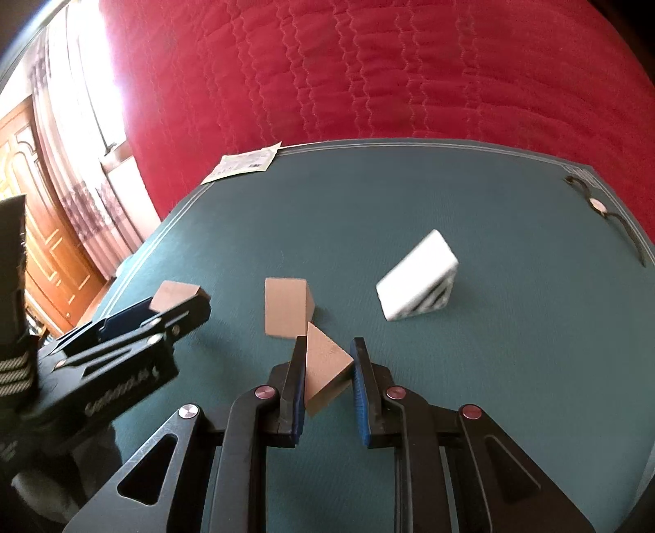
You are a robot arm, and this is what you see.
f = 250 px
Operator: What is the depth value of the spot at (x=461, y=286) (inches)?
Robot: Roughly 6.4 inches from the viewpoint.
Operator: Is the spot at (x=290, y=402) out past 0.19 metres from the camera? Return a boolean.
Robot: False
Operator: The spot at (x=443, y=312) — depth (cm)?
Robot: Somewhere near 15.3 centimetres.
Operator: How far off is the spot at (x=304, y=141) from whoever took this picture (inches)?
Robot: Approximately 17.2 inches.
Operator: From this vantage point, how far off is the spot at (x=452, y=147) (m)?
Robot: That's 0.323 metres.
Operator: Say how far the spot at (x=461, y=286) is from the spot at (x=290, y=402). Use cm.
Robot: About 14.2 centimetres.
